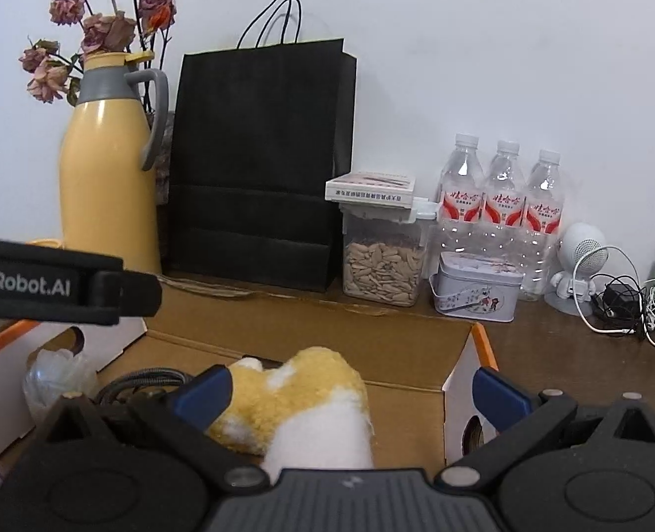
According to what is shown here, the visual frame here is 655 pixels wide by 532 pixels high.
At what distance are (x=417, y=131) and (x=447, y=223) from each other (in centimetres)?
14.6

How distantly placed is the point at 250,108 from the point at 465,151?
0.30 meters

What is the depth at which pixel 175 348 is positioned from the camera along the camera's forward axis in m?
0.33

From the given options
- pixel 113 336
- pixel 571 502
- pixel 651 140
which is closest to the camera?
pixel 571 502

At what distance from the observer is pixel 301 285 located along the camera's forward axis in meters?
0.48

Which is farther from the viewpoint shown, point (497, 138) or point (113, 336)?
point (497, 138)

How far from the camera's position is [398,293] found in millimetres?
448

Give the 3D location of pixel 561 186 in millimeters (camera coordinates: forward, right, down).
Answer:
(443, 332, -118)

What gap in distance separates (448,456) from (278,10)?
63.0 centimetres

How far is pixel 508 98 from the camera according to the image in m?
0.46

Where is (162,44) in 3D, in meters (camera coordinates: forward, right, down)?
(0.528, -0.303, -0.398)

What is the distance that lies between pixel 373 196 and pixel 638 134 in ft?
1.53

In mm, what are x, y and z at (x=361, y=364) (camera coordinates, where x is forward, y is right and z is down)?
(293, 27, 80)

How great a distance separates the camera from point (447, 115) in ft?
1.60

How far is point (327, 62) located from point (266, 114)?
0.10 metres

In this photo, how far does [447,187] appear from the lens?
477 millimetres

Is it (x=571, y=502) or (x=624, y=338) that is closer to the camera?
(x=571, y=502)

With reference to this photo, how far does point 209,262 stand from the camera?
516 millimetres

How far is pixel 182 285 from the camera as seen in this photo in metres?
0.32

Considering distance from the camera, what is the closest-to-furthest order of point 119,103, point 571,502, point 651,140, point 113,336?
1. point 571,502
2. point 113,336
3. point 119,103
4. point 651,140

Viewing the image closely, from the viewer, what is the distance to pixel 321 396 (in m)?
0.18

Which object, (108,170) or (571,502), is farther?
(108,170)

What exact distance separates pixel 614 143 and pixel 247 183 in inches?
22.07
